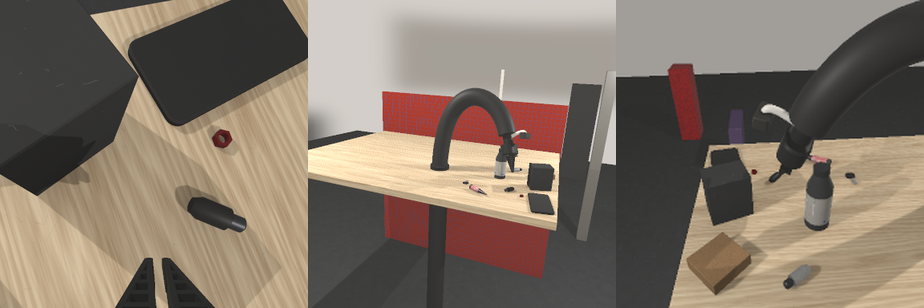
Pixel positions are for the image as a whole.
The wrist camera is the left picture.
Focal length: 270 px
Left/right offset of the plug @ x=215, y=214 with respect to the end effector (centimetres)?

4.4 to the right

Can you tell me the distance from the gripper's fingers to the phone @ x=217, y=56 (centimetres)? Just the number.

17.6

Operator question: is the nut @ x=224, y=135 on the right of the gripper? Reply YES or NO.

YES.

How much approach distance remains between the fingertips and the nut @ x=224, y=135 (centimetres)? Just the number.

9.9

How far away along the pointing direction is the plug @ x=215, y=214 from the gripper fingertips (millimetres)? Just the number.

59

